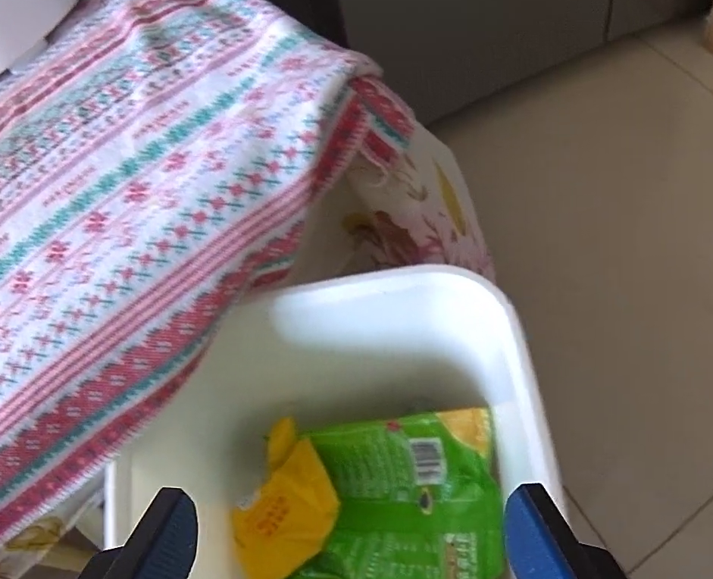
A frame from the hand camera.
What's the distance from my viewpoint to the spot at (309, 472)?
approx. 0.366 m

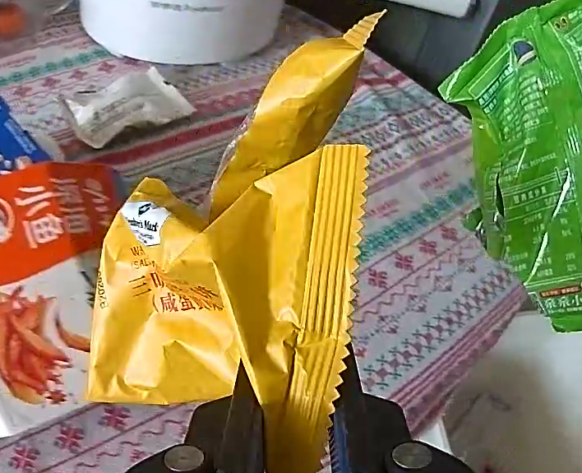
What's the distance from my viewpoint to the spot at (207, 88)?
approx. 0.461 m

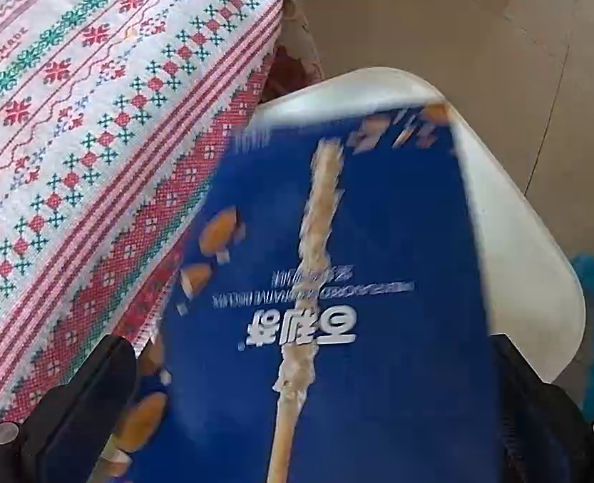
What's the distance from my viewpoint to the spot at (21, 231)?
approx. 0.154 m

